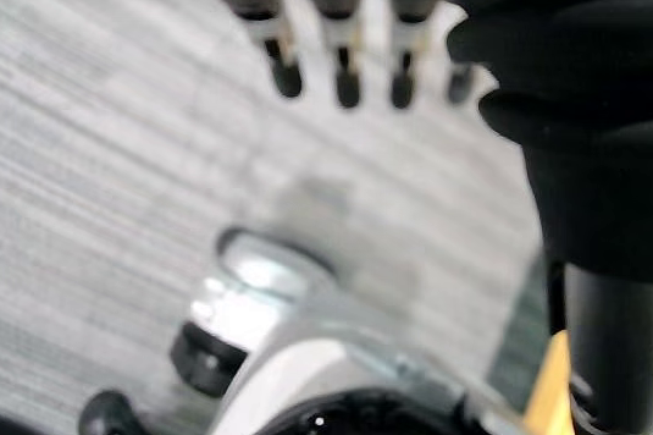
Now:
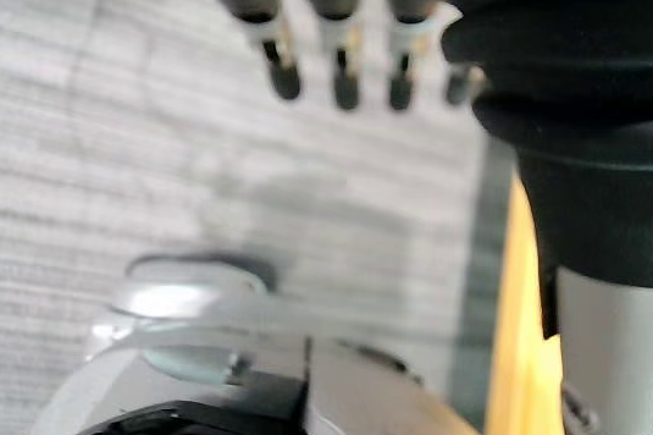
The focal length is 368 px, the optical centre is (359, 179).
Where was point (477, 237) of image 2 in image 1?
[527, 300]
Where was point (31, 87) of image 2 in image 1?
[183, 60]
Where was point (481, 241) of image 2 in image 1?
[529, 305]
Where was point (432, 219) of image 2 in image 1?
[488, 269]
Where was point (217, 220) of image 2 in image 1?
[298, 214]
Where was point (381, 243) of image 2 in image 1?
[434, 278]
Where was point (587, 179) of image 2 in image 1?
on the gripper
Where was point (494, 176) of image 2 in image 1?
hidden
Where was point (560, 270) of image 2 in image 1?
on the gripper
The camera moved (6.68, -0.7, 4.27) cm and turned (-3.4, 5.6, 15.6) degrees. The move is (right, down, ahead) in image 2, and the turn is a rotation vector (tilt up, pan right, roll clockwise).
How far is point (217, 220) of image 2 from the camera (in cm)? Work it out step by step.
Match in image 1: (298, 214)
Lens distortion: small
Without the rotation = (298, 214) rotated by (3.4, -5.6, -15.6) degrees = (270, 213)
Disparity in x = 270 - 217 = 53 px
Pixels from centre = 270 - 359 = -89 px
Depth = (focal length * move right - pixels from centre * move ahead) / disparity = (368 * 6.68 - (-89) * 4.27) / 53 = (2458.24 - (-380.03)) / 53 = 2838.27 / 53 = 53.6 cm
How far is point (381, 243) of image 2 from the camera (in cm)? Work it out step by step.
Match in image 1: (434, 278)
Lens distortion: small
Without the rotation = (434, 278) rotated by (3.4, -5.6, -15.6) degrees = (417, 235)
Disparity in x = 417 - 381 = 36 px
Pixels from centre = 417 - 359 = 58 px
Depth = (focal length * move right - pixels from centre * move ahead) / disparity = (368 * 6.68 - 58 * 4.27) / 36 = (2458.24 - 247.66) / 36 = 2210.58 / 36 = 61.4 cm
